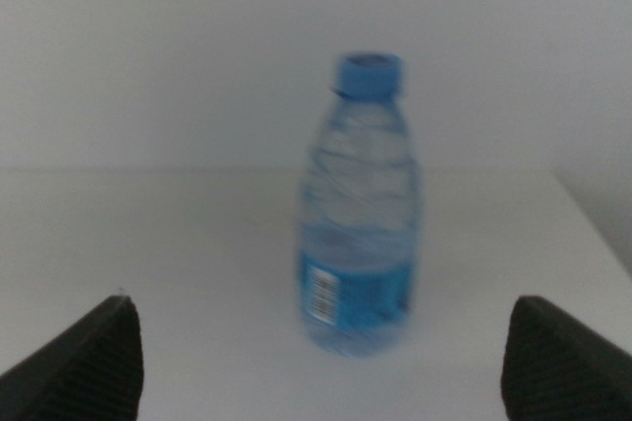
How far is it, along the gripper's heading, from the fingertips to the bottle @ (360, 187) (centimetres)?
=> 17.3 centimetres
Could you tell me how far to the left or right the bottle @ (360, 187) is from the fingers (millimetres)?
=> right 28 millimetres
